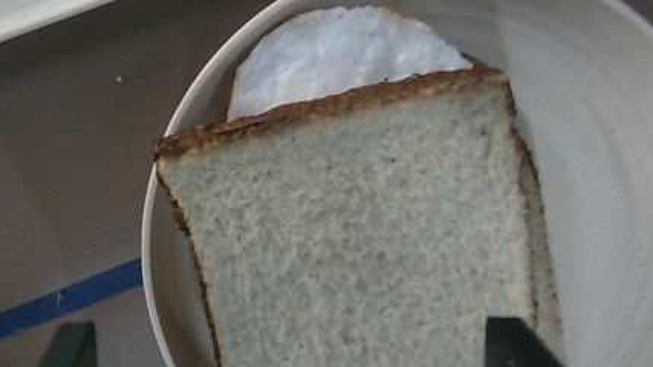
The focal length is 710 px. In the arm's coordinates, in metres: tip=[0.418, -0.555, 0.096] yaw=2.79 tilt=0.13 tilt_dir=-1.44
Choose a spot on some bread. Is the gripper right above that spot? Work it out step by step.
Bread: at (369, 254)
Where the gripper would land: (285, 271)
Offset right in the picture ≈ 0.026 m
Offset up in the picture ≈ 0.005 m
Picture right, in the arm's axes = (cos(yaw), sin(yaw)) = (cos(2.79), sin(2.79)) = (-0.939, 0.344)
Picture up, in the arm's axes = (-sin(yaw), cos(yaw)) = (-0.344, -0.939)
Move = offset right × picture right + offset up × picture up = 0.026 × (-0.939, 0.344) + 0.005 × (-0.344, -0.939) = (-0.026, 0.004) m
Target = tip + move = (0.418, -0.555) + (-0.026, 0.004) = (0.392, -0.551) m
Length of the move = √((-0.026)² + 0.004²) = 0.026 m
Lined up (within 0.02 m)? 0.026 ≥ 0.02, so no
